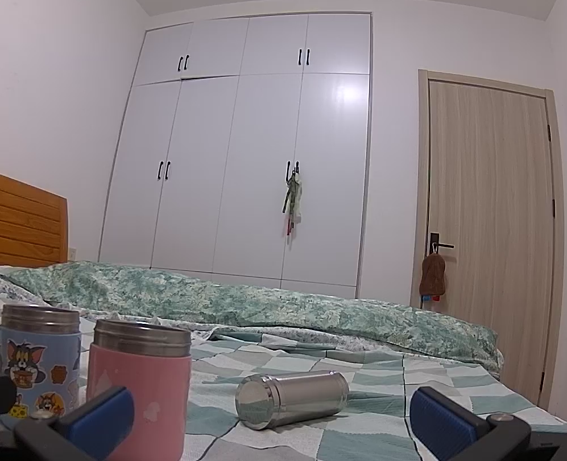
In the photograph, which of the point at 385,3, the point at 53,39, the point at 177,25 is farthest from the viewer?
the point at 177,25

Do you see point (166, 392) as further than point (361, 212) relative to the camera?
No

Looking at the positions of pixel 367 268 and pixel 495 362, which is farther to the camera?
pixel 367 268

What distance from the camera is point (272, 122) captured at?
2.650 meters

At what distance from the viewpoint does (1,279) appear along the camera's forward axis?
4.377ft

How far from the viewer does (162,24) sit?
303.8 cm

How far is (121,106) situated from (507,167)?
2.648 m

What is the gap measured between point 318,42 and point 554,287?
2159 mm

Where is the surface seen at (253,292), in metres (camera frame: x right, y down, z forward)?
(-0.094, 0.195, 1.330)

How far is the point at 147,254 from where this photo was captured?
8.754 ft

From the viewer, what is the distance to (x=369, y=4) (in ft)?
8.807

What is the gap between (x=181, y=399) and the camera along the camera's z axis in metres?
0.295

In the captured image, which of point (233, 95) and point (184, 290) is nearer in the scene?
point (184, 290)

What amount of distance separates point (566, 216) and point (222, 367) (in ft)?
7.595

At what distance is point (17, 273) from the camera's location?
1.395 m

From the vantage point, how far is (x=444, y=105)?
243.2 centimetres

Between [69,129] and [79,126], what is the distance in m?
0.109

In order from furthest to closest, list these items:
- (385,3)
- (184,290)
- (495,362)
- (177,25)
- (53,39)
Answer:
(177,25) → (385,3) → (53,39) → (184,290) → (495,362)

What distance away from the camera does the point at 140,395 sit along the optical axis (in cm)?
27.0

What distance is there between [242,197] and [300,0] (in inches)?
61.91

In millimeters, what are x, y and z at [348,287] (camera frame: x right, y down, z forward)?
(369, 315, 2358)

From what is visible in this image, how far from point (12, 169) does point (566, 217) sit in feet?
10.404

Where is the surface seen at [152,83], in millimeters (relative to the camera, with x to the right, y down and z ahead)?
(-961, -1115, 2931)
